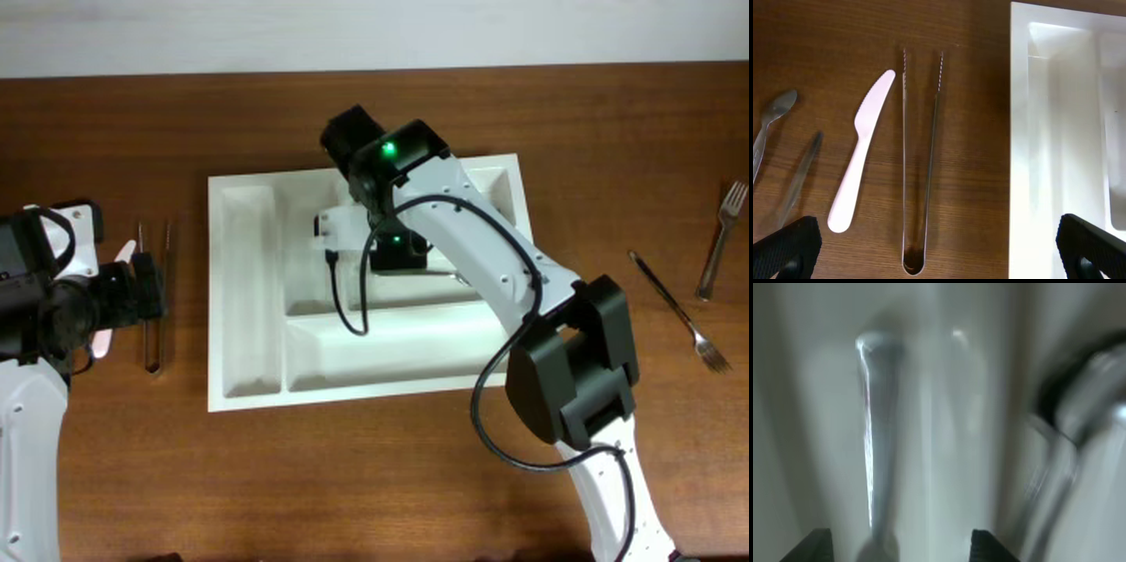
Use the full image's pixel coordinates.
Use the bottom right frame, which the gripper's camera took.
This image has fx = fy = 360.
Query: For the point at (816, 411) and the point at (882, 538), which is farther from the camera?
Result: The point at (882, 538)
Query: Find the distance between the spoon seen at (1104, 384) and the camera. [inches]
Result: 6.9 inches
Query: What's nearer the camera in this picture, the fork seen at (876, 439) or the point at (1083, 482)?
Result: The fork seen at (876, 439)
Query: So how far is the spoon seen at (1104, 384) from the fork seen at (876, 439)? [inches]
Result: 4.3 inches
